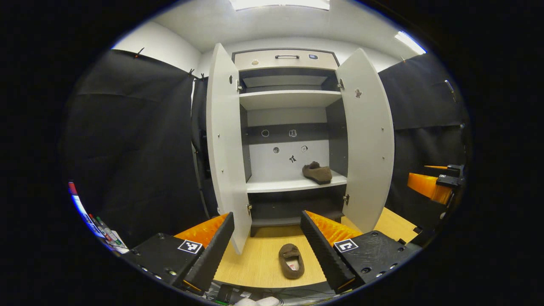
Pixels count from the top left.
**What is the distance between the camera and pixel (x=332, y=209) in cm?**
approx. 61.5 cm

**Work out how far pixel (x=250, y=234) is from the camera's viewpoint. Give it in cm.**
approx. 62.4 cm

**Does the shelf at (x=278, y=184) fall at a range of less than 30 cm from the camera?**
nope

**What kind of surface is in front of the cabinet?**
It is a light yellowish-brown surface that looks like wood.

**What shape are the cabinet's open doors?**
tall, flat rectangles

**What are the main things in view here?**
an open cabinet, two brown shoes, black curtains, black-and-orange gripper fingers

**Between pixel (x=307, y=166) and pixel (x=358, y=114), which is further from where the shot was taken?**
pixel (x=307, y=166)

